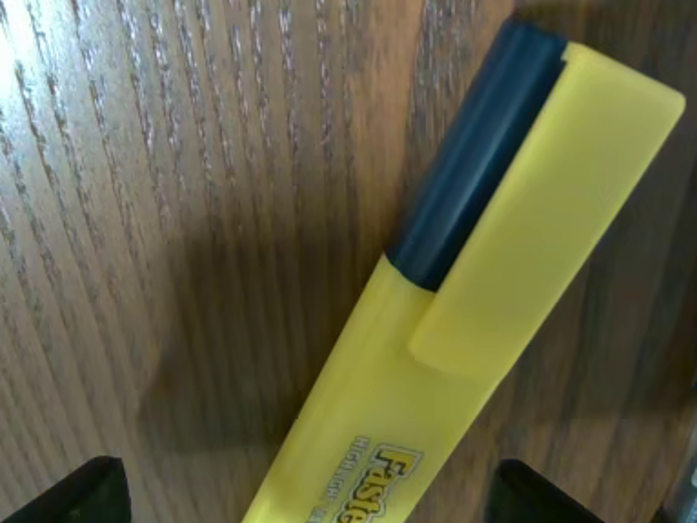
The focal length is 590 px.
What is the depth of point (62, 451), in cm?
10.5
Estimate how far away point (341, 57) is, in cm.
7.5
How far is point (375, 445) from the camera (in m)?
0.090
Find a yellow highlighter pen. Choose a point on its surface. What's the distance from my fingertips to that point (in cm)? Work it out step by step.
Where the fingertips would meet: pixel (297, 491), depth ≈ 9.5 cm
Yellow highlighter pen: pixel (563, 124), depth ≈ 6.7 cm
Ahead = object depth − fingertip depth = 6.7 − 9.5 = -2.8 cm
Right of the fingertips ≈ 3.0 cm
Down from the fingertips ≈ -5.1 cm
Total distance = √(ahead² + right² + down²) = √((-2.8)² + 3.0² + (-5.1)²) = 6.5 cm
